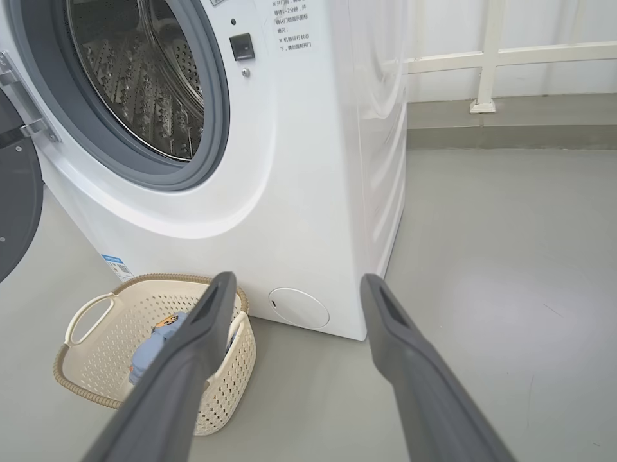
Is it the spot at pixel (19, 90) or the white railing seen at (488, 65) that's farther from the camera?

The white railing seen at (488, 65).

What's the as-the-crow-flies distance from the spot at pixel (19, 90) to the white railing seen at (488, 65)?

Around 1091 mm.

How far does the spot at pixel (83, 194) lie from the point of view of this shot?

Around 533 mm.

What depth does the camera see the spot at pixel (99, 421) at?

Around 501 mm.

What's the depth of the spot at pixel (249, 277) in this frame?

Around 507 mm.

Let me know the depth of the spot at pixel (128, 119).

Around 523 mm.

